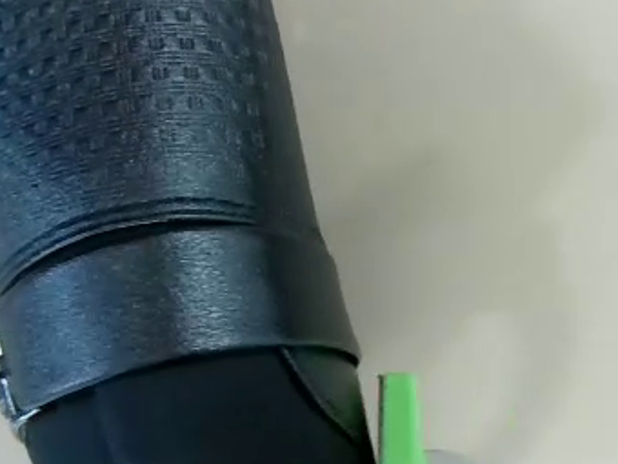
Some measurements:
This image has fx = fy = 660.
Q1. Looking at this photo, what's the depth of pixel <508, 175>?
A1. 0.189m

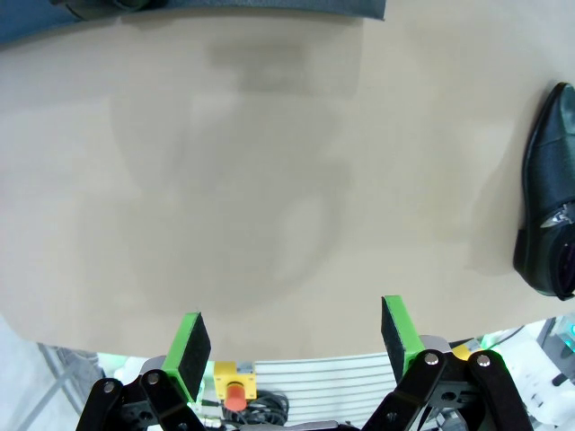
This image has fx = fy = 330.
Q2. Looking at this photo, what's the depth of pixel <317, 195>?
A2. 0.316m

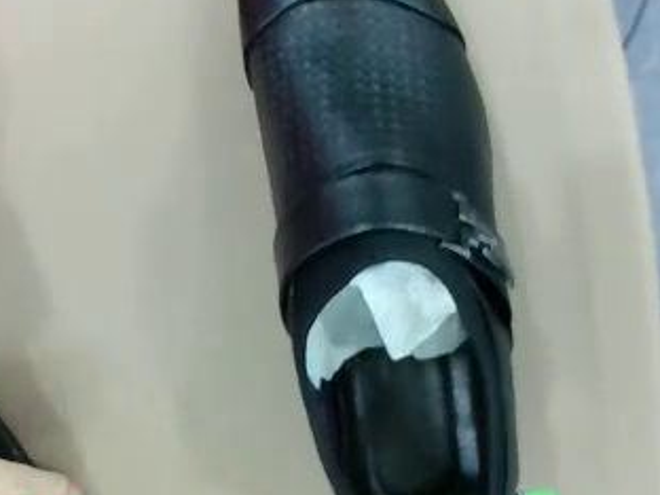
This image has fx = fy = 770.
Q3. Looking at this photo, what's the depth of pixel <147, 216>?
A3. 0.334m

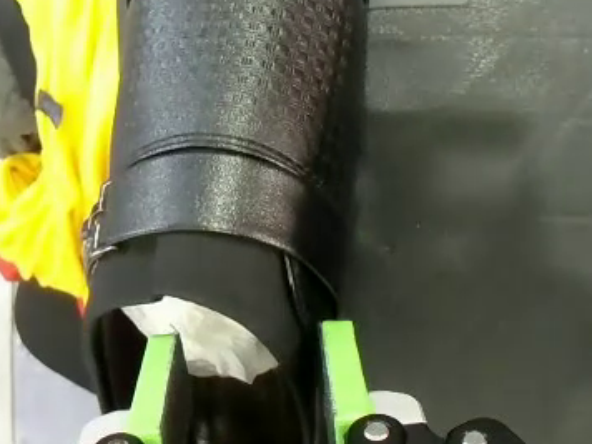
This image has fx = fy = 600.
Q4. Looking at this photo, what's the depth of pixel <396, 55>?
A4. 0.210m

